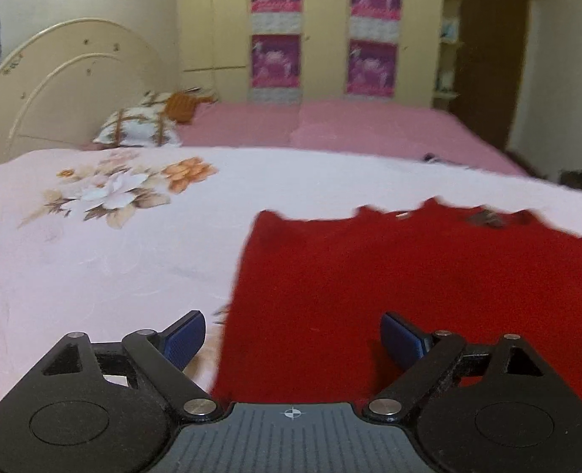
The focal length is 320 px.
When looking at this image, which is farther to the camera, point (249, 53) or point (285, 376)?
point (249, 53)

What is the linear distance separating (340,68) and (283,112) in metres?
0.820

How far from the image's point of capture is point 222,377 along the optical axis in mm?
141

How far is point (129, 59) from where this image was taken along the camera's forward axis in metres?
1.397

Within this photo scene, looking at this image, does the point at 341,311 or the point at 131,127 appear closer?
the point at 341,311

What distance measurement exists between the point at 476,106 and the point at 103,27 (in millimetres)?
3075

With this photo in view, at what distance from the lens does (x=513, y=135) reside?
2619mm

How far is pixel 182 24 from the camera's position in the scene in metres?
1.927

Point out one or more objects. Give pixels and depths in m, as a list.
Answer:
- white floral bedsheet (94,252): 0.235 m
- patterned pillow (141,127): 1.115 m
- cream headboard (56,83): 0.921 m
- pink bedspread (327,125): 1.271 m
- red garment (399,277): 0.202 m

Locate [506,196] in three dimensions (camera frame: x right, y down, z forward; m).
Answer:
(0.276, -0.052, 0.334)

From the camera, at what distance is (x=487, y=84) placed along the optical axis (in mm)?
2354

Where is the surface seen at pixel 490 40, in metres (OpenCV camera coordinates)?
(1.869, -1.848, 2.087)

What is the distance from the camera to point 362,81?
84.96 inches

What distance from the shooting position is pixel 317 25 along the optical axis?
6.323ft

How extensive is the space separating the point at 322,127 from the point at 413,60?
1.418 meters

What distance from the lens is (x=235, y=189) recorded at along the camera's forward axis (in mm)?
324

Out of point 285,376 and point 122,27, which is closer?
point 285,376

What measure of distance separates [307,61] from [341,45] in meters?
0.285
